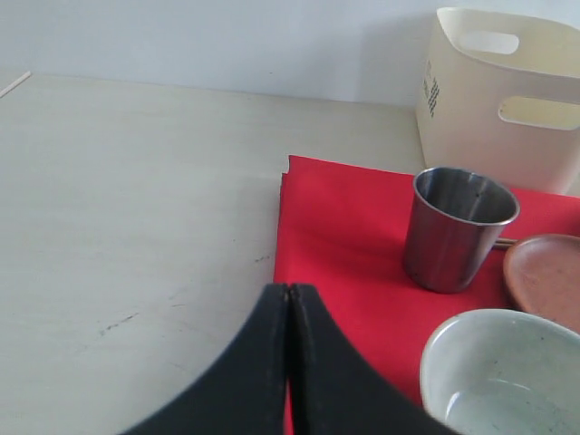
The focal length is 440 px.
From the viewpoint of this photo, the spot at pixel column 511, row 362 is 27.9 cm away.
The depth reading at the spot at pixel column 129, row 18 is 61.8 cm.
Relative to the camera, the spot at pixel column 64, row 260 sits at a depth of 37.0 cm.
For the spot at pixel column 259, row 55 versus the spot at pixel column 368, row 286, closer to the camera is the spot at pixel column 368, row 286.
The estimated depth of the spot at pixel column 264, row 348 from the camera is 8.3 cm.
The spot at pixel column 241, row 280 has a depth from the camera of 36.8 cm.
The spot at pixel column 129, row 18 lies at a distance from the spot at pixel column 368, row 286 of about 49.7 cm.
